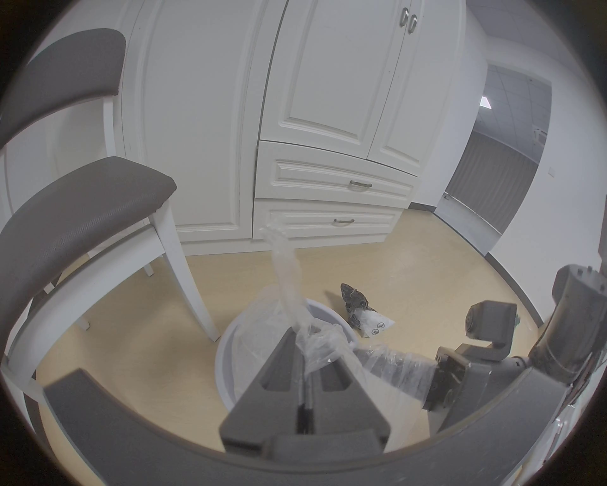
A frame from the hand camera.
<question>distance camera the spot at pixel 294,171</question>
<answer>49 centimeters</answer>
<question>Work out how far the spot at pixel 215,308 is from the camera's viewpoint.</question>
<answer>46 centimeters</answer>
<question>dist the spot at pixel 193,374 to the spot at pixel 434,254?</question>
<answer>149 centimeters</answer>
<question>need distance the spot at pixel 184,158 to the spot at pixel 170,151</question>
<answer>5 centimeters</answer>
